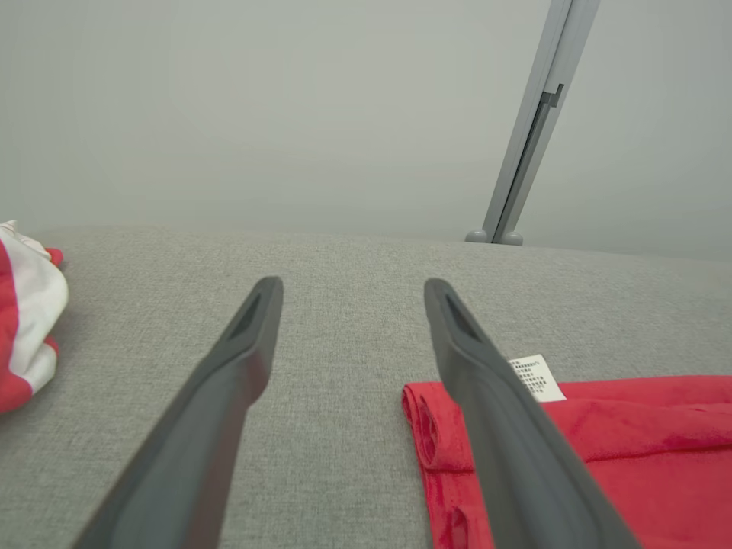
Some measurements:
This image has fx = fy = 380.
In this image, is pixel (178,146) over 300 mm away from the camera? yes
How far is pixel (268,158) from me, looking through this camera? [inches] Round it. 24 in
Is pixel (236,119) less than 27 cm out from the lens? no
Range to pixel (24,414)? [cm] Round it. 19 cm
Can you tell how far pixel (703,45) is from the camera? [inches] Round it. 21 in
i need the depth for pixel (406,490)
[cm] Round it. 17 cm
